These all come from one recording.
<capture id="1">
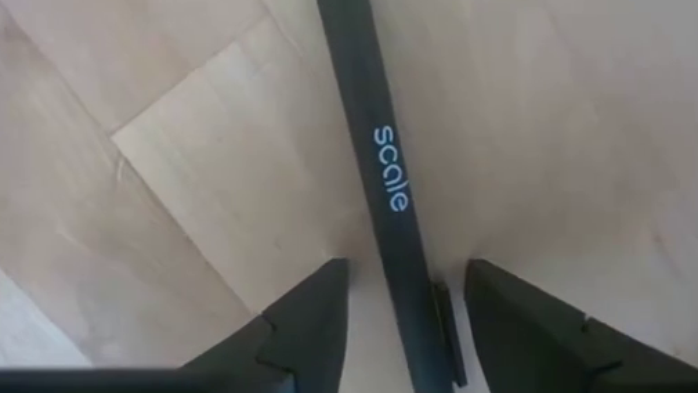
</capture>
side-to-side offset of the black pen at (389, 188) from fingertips 0.005 meters to the left.
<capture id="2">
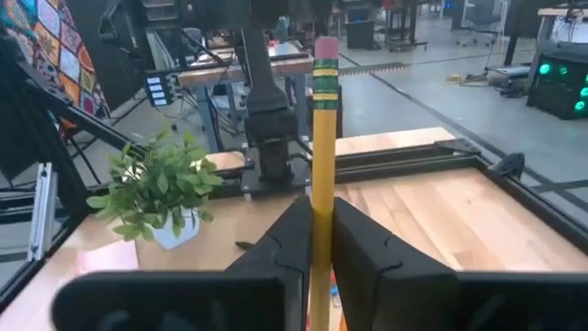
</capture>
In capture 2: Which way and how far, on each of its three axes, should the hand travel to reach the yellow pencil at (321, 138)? 0.001 meters to the left; 0.029 meters up; 0.000 meters back.
